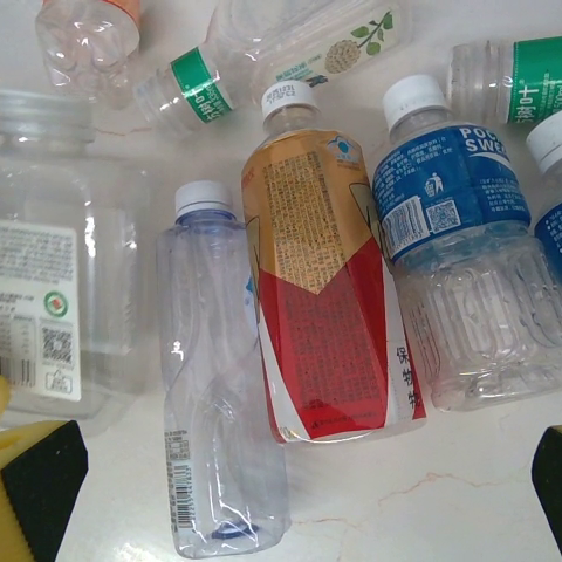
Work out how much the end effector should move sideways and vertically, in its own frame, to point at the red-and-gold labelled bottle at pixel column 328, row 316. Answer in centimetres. 0.8 cm right, then 2.3 cm down
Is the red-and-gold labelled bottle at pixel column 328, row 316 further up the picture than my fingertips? Yes
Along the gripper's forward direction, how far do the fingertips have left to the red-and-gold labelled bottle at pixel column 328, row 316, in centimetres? About 9.0 cm
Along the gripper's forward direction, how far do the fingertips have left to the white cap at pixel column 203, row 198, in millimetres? About 169 mm
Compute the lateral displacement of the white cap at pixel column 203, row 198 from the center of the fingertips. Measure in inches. 2.2 in left
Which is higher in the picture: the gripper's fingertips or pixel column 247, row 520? The gripper's fingertips
